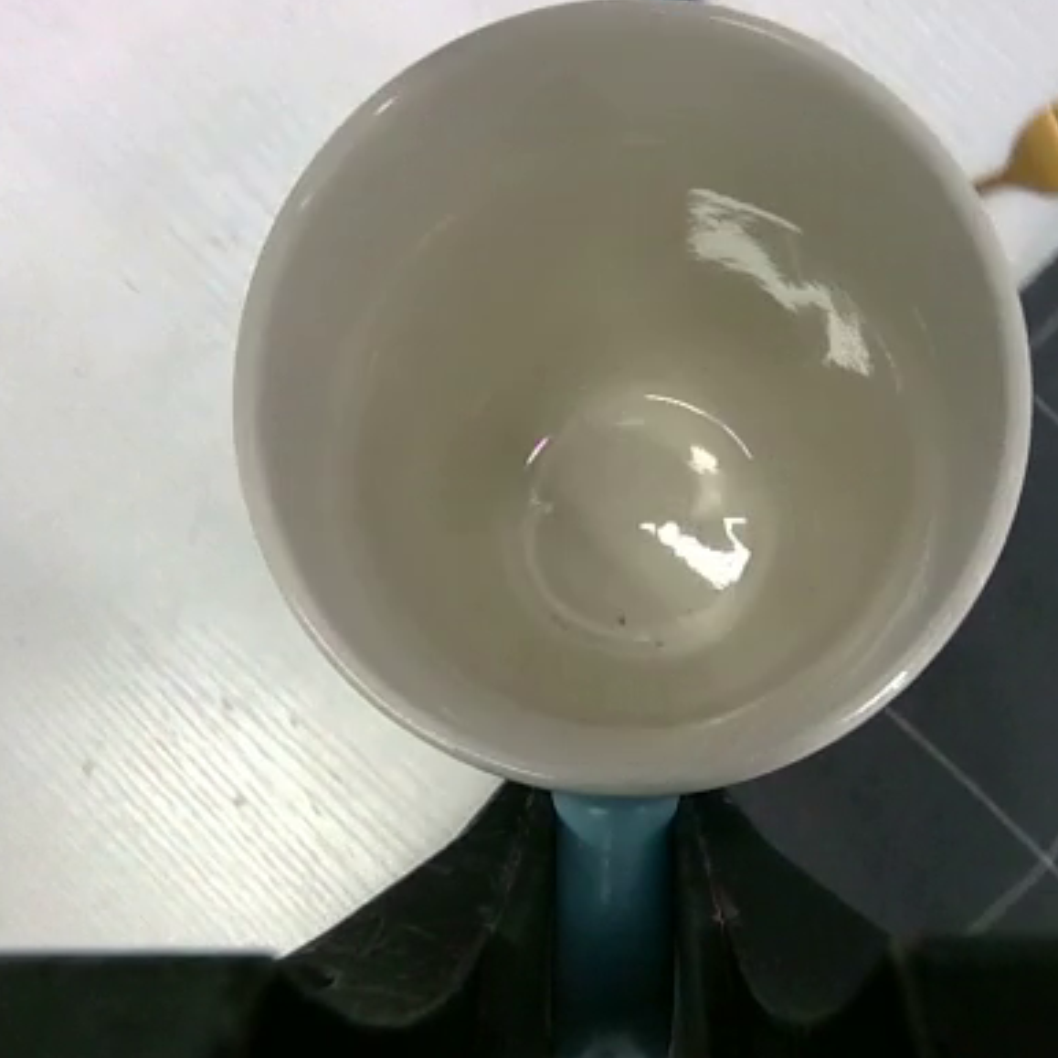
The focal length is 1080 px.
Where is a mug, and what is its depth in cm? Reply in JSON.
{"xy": [637, 385], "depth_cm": 15.8}
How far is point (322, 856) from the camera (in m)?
0.277
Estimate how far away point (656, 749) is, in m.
0.115
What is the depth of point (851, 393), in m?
0.135
